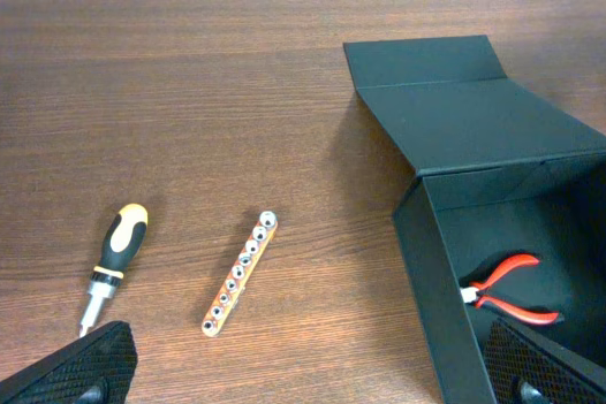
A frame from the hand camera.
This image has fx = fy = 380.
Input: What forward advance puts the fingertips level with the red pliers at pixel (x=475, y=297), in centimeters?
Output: 20.2
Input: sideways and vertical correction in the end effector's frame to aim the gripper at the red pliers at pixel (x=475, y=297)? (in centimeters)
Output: right: 15.0 / down: 15.3
